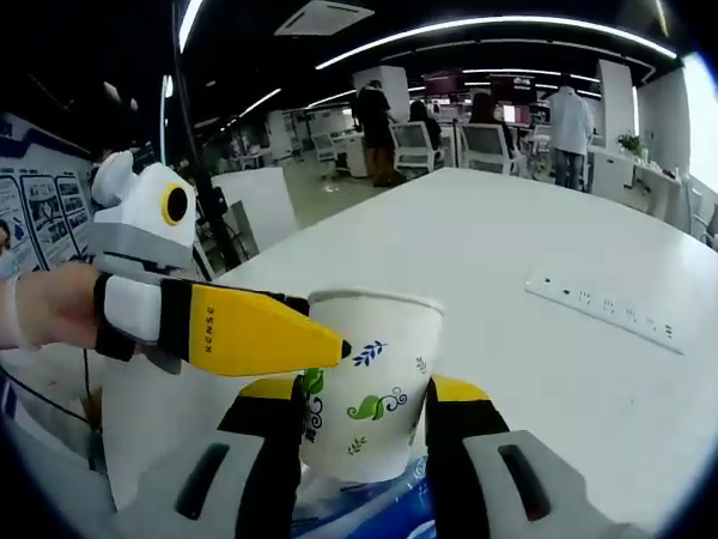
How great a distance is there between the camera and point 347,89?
4.593 meters

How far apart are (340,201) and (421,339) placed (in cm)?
315.4

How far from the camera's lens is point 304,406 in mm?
91

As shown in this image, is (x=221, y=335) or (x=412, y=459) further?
(x=412, y=459)

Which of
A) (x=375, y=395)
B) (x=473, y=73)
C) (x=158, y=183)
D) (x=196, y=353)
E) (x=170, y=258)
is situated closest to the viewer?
(x=196, y=353)

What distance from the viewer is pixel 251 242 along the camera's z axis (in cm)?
183.7

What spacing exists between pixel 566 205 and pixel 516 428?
0.606 m

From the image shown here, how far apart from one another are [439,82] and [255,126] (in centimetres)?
390.6

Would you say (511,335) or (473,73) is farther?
(473,73)

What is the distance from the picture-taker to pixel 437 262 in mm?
367

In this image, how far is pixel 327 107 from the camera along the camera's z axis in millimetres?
4649

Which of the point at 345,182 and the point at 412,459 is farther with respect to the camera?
the point at 345,182

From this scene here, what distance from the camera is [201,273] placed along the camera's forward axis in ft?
4.452

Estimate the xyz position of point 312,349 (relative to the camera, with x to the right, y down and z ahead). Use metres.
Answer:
(-0.015, 0.026, 0.078)

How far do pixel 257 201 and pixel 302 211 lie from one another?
4.389 ft

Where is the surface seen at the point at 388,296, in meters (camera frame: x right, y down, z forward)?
(0.011, 0.010, 0.093)

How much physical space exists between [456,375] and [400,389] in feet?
0.494

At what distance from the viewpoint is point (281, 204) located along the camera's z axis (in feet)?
6.088

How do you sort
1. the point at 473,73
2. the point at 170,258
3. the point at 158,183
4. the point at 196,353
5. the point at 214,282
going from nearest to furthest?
the point at 196,353, the point at 158,183, the point at 170,258, the point at 214,282, the point at 473,73

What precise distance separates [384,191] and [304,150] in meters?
2.724

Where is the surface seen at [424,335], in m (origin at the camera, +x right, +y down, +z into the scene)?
(0.026, 0.027, 0.096)

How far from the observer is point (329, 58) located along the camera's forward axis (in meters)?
3.718

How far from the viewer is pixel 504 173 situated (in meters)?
1.807
